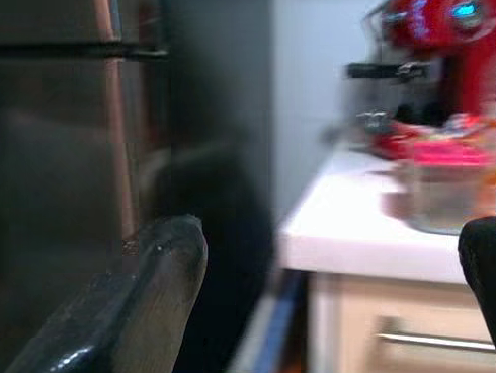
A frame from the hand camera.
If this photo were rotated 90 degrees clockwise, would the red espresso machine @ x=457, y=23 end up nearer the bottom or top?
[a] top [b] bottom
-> b
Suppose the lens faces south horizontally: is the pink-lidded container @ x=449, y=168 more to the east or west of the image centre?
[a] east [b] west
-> b
